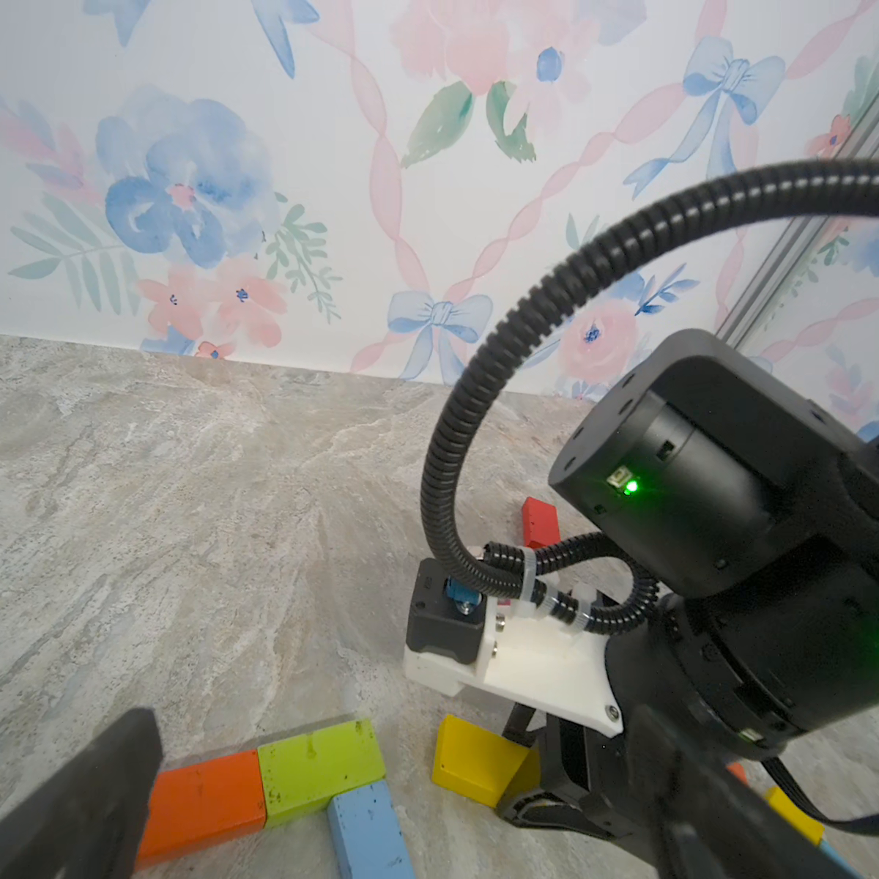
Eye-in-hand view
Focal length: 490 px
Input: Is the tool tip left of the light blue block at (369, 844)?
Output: Nope.
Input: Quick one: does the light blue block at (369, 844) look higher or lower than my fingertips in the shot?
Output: Lower.
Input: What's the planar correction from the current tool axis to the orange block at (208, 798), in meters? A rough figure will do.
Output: Left by 0.08 m; down by 0.14 m.
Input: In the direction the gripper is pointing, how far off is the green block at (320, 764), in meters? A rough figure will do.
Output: 0.08 m.
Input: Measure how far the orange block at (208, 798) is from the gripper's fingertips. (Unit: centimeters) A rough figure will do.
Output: 17 cm.
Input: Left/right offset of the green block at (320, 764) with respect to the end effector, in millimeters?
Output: Left by 36 mm.
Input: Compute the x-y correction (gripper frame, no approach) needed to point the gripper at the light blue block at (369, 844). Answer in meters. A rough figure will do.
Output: Left by 0.01 m; down by 0.16 m.
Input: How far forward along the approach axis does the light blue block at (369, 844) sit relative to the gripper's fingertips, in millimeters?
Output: 58 mm.
